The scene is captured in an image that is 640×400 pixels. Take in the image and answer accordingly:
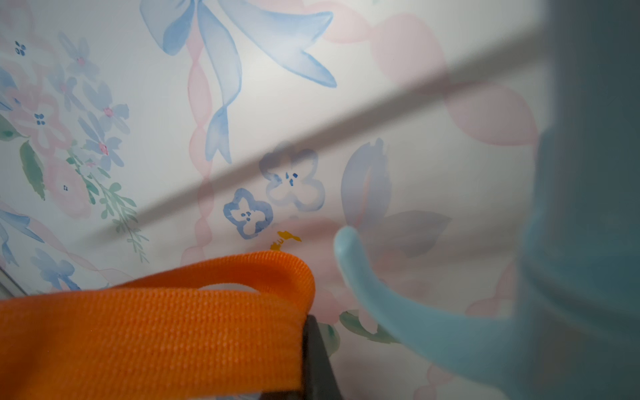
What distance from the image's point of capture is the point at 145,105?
0.249 metres

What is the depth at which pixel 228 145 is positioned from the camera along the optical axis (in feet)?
0.791

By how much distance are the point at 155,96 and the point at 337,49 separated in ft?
0.650

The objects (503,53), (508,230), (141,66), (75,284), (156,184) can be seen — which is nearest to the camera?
(503,53)

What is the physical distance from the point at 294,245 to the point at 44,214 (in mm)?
429

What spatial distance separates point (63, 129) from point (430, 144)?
0.434 meters

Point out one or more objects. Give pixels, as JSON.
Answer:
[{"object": "blue hook", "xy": [409, 322]}]

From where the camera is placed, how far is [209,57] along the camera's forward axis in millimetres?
213

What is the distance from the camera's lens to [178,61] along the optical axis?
22.2cm

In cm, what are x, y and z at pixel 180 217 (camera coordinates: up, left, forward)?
(-2.1, 16.5, 29.7)

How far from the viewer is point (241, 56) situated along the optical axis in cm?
20.5

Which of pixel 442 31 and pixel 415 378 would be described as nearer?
pixel 442 31

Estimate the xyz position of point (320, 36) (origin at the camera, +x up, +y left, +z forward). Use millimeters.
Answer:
(125, -12, 183)

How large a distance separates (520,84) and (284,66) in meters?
0.180

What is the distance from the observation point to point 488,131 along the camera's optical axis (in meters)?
0.173

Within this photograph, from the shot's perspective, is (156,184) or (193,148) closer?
(193,148)

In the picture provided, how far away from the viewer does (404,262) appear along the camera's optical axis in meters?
0.235

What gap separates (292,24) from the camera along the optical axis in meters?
0.185
